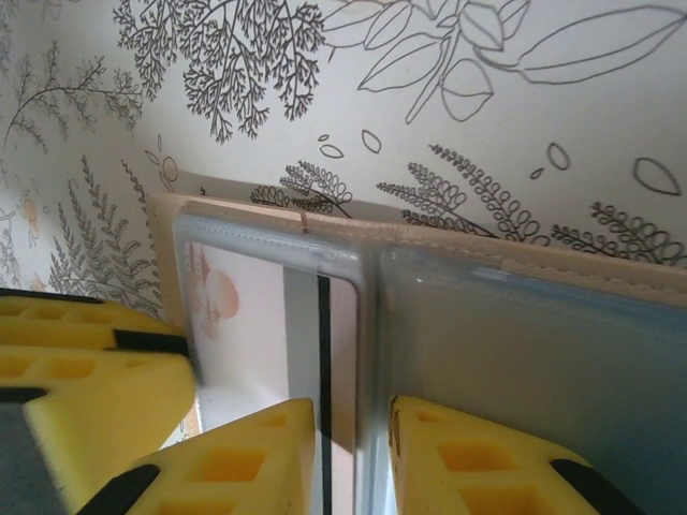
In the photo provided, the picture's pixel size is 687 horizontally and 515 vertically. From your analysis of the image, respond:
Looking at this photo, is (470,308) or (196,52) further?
(196,52)

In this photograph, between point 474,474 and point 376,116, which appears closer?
point 474,474

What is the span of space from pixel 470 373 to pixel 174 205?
3.88 inches

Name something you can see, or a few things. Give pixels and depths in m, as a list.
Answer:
- blue-grey inner panel [537, 343]: 0.068 m

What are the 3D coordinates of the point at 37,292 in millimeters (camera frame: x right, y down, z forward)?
(-99, 11, 133)

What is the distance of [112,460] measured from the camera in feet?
0.319

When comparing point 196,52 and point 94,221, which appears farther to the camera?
point 94,221

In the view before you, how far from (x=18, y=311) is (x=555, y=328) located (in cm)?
14.1

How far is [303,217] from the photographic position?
95mm

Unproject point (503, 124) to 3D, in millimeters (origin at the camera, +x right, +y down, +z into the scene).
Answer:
(26, -22, 69)

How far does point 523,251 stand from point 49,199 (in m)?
0.200

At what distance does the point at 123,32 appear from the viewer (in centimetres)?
12.4

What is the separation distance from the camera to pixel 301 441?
7.4 cm

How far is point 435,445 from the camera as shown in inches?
2.70

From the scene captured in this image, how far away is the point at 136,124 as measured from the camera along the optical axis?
13.1 cm

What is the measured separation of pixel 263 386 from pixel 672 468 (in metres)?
0.083

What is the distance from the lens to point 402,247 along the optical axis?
8.1 cm

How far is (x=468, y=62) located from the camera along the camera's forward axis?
0.228 ft
